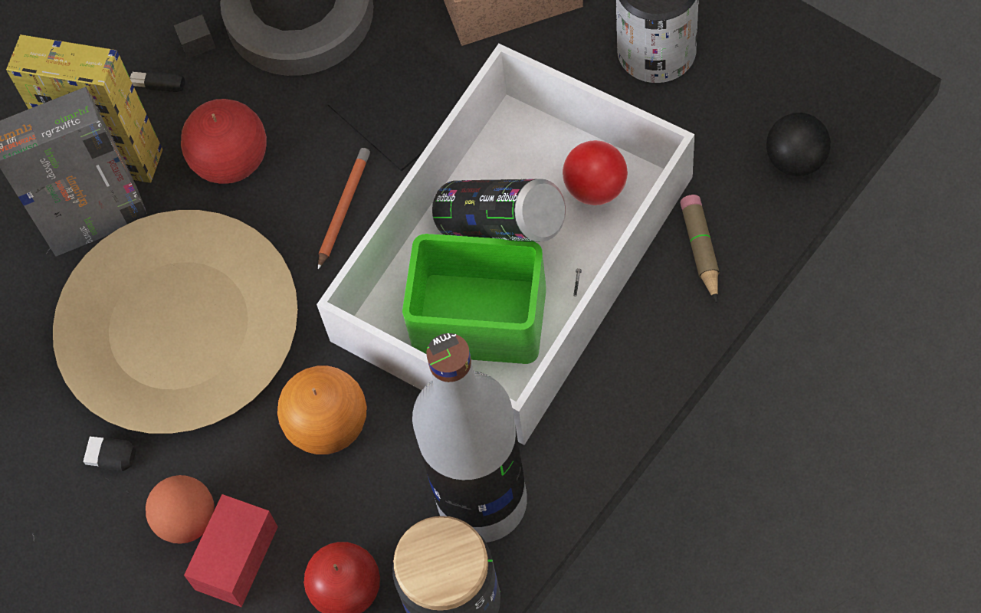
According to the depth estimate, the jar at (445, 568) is 1.40 m from the camera.
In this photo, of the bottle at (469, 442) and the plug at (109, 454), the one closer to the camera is the bottle.
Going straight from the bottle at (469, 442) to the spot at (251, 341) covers 0.34 m.
